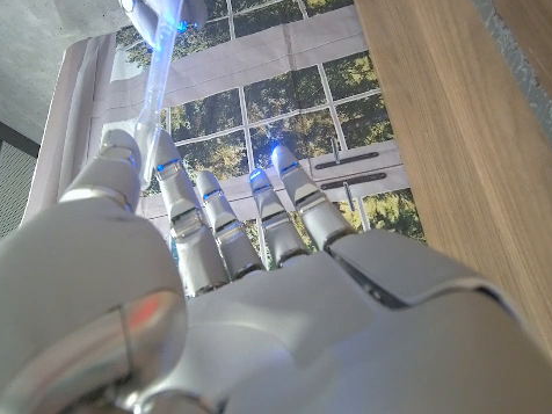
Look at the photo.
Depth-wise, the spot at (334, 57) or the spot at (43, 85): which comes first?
spot at (334, 57)
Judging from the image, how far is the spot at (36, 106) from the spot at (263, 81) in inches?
43.9
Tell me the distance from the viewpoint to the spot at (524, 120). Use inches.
10.9
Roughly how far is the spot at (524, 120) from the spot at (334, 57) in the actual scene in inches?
18.0
